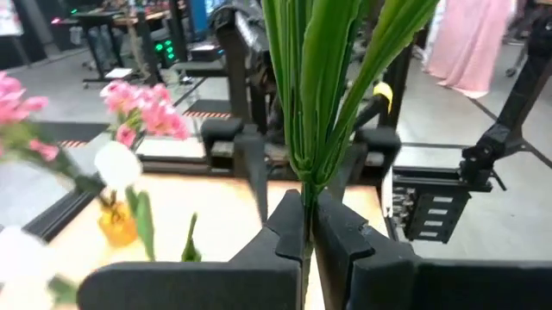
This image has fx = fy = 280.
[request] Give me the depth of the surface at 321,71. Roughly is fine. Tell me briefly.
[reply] 8 cm from the camera.
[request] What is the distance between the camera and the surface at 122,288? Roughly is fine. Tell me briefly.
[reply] Looks like 4 cm.
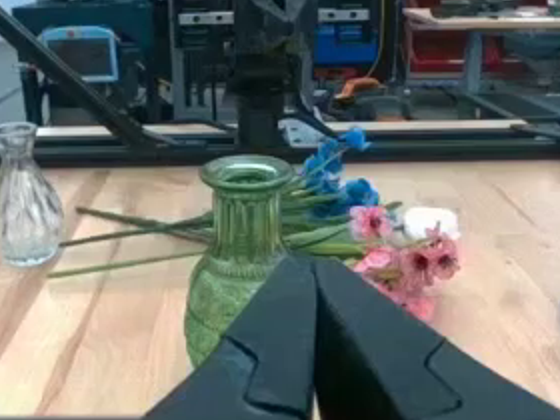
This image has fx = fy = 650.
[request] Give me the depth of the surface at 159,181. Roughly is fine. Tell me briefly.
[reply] 71 cm from the camera.
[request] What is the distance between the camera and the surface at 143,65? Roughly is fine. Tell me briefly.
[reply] Looks like 274 cm.
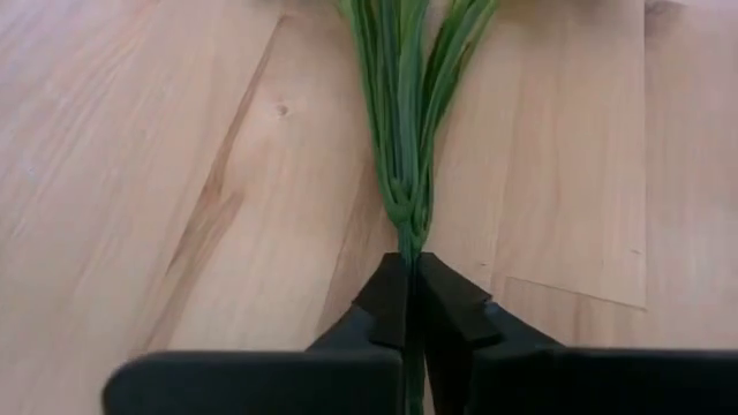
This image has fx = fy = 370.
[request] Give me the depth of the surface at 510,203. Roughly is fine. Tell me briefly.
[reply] 12 cm from the camera.
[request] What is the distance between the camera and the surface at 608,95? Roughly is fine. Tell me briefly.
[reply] Looks like 13 cm.
